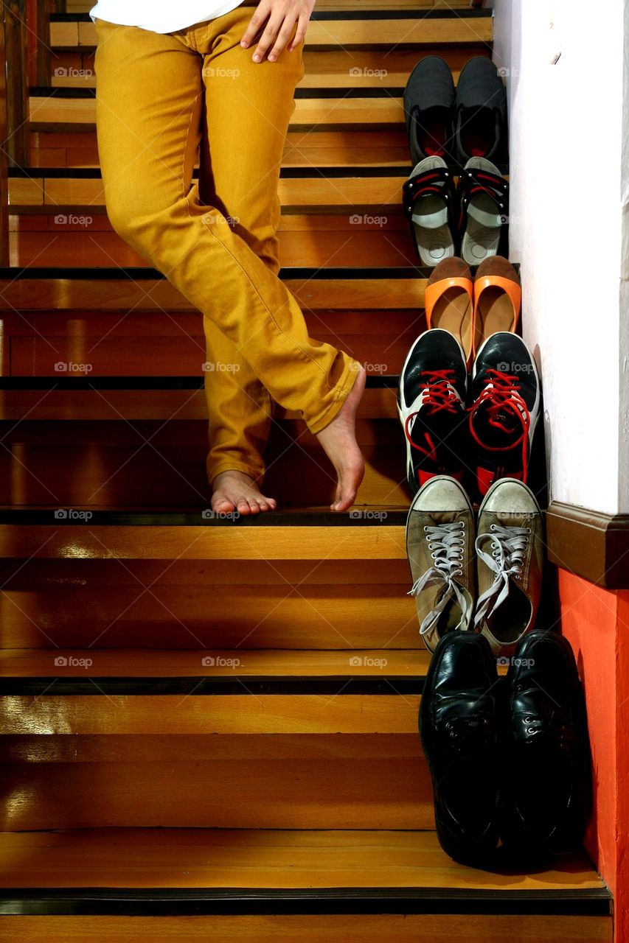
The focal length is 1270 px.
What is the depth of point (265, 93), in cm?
165.2
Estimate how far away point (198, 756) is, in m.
1.50
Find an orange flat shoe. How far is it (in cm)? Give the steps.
Position in the image: (451, 300)
Opposite edges: (445, 258), (467, 364)
Span in pixels = √((467 − 445)² + (364 − 258)²) = 108 px
Real span ≈ 15.7 cm
Distance = focal length × real span ÷ span in pixels = 1270 × 15.7 ÷ 108 = 184.6 cm
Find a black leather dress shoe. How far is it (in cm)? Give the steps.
Position in the image: (463, 746)
Opposite edges: (457, 633), (468, 863)
Span in pixels = √((468 − 457)² + (863 − 633)²) = 230 px
Real span ≈ 25.0 cm
Distance = focal length × real span ÷ span in pixels = 1270 × 25.0 ÷ 230 = 138.0 cm
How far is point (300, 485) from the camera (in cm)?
181.1
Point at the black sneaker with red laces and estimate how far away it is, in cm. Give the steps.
Position in the image: (433, 407)
Opposite edges: (414, 493), (436, 327)
Span in pixels = √((436 − 414)² + (493 − 327)²) = 167 px
Real span ≈ 21.7 cm
Distance = focal length × real span ÷ span in pixels = 1270 × 21.7 ÷ 167 = 165.0 cm
